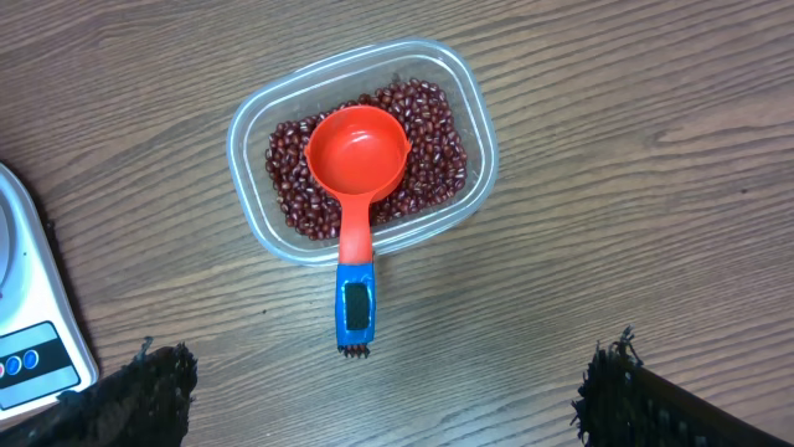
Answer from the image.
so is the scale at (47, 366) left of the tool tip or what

Yep

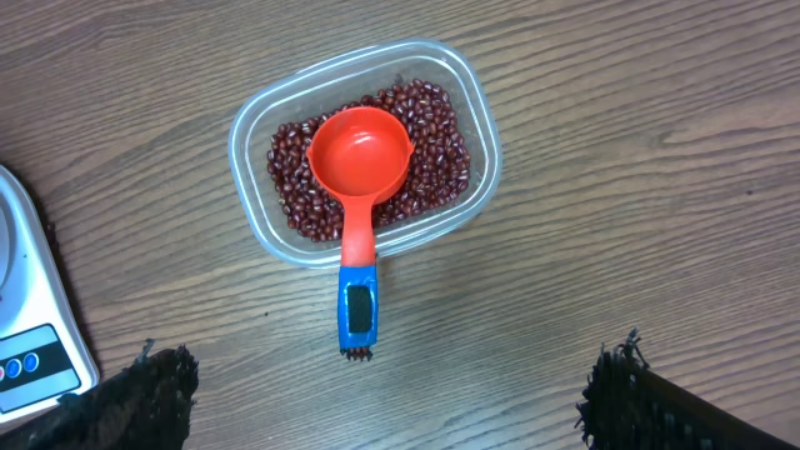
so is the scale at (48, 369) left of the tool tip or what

Yep

